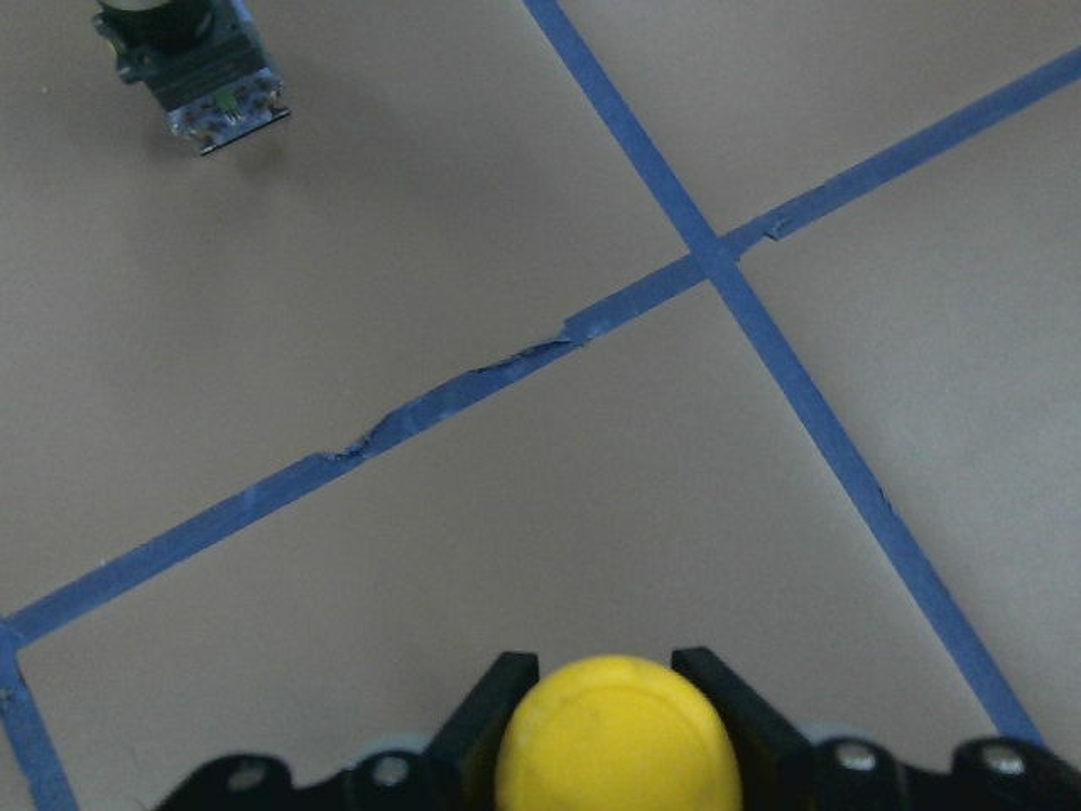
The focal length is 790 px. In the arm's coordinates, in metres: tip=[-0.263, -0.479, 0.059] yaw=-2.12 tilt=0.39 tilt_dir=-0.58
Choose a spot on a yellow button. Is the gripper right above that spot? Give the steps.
Yellow button: pixel (613, 734)
Where the gripper would land: (601, 688)
Gap right in the picture ≈ 0.000 m
Gap up in the picture ≈ -0.005 m
Picture right, in the arm's axes = (cos(yaw), sin(yaw)) = (cos(-2.12), sin(-2.12)) = (-0.522, -0.853)
Picture up, in the arm's axes = (-sin(yaw), cos(yaw)) = (0.853, -0.522)
Move = gap right × picture right + gap up × picture up = 0.000 × (-0.522, -0.853) + (-0.005) × (0.853, -0.522) = (-0.004, 0.003) m
New position = tip + move = (-0.263, -0.479) + (-0.004, 0.003) = (-0.267, -0.476) m
Distance to move = √((-0.004)² + 0.003²) = 0.005 m
Lined up (within 0.02 m)? 0.005 < 0.02, so yes
